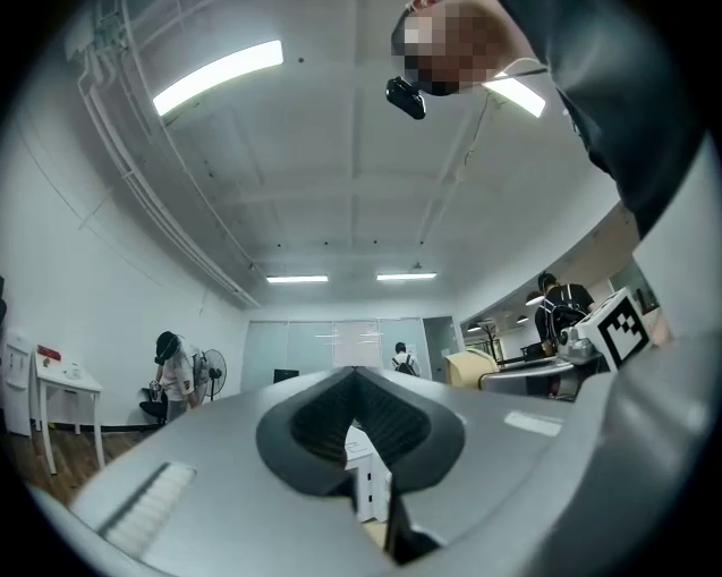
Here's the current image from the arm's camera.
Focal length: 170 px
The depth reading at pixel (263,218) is 3.1 meters.
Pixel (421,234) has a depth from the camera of 3.8 meters.
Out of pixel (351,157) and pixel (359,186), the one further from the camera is pixel (359,186).
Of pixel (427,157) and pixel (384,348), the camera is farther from pixel (384,348).
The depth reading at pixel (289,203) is 2.9 meters.
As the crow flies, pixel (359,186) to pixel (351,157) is 0.6 meters.
